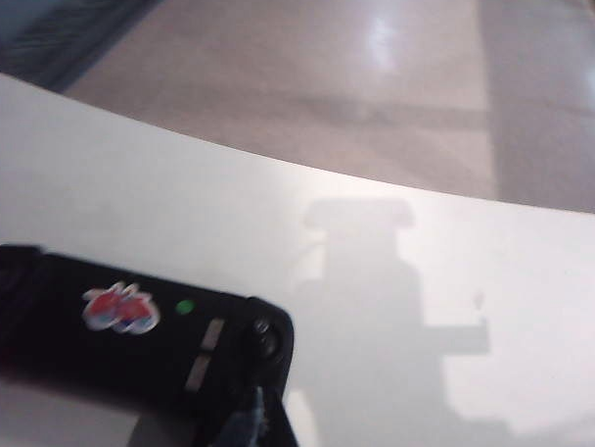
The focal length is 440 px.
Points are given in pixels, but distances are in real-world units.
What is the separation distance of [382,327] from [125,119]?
321mm

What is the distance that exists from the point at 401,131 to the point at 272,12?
101.8 centimetres

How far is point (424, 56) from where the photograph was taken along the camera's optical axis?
6.632 ft

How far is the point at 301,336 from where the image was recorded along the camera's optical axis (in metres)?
0.31

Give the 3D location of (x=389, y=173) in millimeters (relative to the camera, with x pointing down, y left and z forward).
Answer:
(-170, -312, 1492)

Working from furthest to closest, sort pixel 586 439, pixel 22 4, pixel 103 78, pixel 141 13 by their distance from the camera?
pixel 141 13 → pixel 103 78 → pixel 22 4 → pixel 586 439

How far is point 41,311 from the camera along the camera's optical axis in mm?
278

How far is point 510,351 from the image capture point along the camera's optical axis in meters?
0.32

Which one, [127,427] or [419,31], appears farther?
[419,31]

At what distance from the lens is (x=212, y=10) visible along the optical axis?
2141mm

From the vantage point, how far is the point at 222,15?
2120 mm

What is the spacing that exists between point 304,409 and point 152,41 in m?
1.96

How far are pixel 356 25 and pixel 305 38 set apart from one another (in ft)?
0.98

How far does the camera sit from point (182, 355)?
268 mm

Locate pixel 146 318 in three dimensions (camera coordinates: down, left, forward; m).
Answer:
(0.059, 0.095, 0.282)

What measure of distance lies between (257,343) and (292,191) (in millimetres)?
175

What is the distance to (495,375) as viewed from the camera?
1.001 feet

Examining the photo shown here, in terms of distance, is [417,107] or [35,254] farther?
[417,107]

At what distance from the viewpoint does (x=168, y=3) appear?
2.15 meters

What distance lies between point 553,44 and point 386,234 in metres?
2.36

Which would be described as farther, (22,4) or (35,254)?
(22,4)

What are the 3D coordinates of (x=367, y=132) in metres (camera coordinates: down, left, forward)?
(-0.332, -0.256, 1.624)

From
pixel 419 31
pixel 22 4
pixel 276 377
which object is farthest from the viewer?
pixel 419 31
